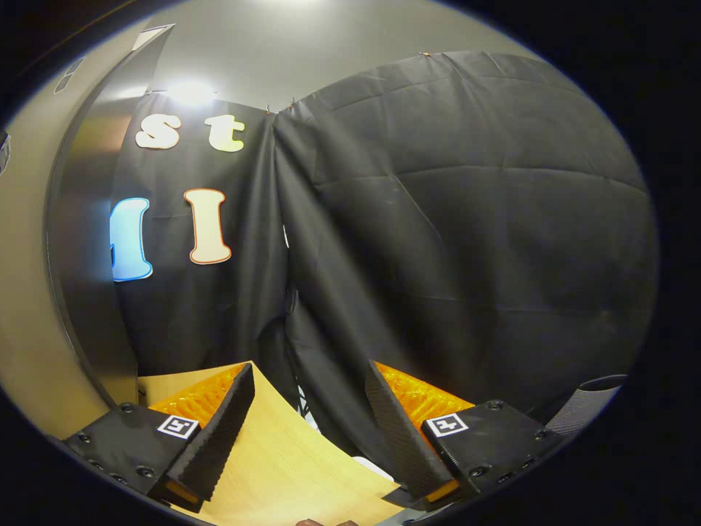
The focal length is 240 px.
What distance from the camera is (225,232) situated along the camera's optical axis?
767mm

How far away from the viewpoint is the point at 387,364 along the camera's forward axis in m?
0.62

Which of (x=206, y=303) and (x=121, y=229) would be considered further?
(x=206, y=303)

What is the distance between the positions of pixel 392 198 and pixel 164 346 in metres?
0.90

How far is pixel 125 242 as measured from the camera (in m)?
0.43

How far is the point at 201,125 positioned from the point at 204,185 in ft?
1.14

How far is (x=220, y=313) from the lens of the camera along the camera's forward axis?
28.85 inches

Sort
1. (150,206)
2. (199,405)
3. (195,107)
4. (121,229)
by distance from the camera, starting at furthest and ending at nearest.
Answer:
1. (195,107)
2. (150,206)
3. (121,229)
4. (199,405)

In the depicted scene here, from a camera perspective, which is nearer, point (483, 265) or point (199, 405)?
point (199, 405)

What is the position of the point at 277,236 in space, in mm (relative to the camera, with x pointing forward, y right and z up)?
(898, -294, 124)

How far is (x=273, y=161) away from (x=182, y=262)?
2.104ft

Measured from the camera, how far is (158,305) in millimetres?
540

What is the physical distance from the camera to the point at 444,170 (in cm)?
52.1

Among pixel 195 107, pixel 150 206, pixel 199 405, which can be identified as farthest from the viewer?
pixel 195 107

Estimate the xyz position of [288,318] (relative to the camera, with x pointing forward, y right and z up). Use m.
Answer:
(0.914, -0.254, -0.262)

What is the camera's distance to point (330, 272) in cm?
74.6

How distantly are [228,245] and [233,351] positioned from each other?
0.47m

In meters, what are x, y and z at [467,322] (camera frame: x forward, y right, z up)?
(0.505, 0.296, -0.160)

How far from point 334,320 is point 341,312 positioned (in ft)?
0.14

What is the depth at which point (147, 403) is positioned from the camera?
344 mm

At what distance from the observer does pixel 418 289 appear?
57.8cm

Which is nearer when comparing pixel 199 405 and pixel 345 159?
pixel 199 405

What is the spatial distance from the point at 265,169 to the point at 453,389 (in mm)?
1153
